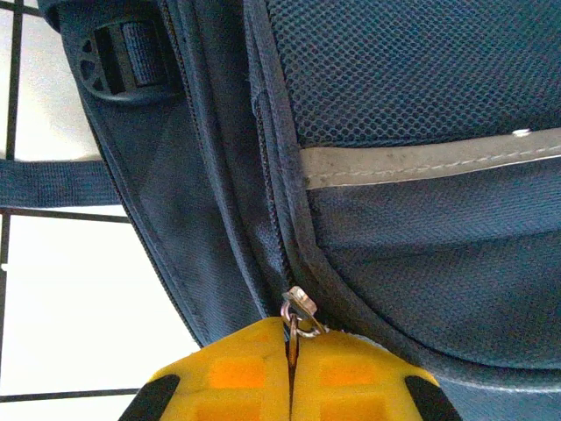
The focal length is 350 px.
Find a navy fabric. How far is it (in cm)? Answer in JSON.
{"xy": [31, 184], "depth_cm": 17.2}
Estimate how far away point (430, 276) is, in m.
0.079
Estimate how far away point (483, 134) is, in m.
0.083
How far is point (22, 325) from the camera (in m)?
0.182
